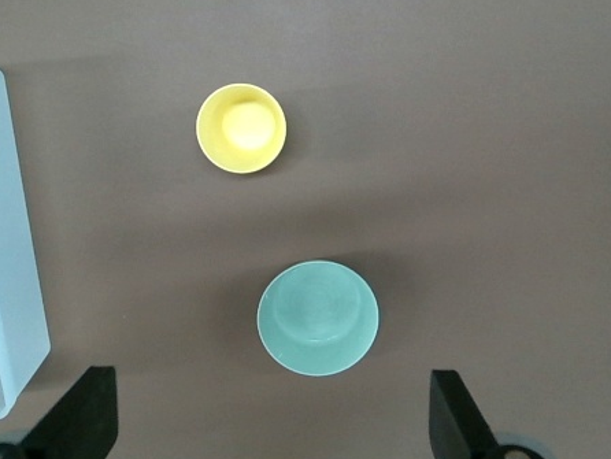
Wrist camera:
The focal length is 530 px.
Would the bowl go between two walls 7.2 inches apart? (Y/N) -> Y
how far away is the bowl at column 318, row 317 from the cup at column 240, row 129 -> 8.5 inches
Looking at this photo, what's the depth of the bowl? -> 22.3 inches
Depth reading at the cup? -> 20.9 inches
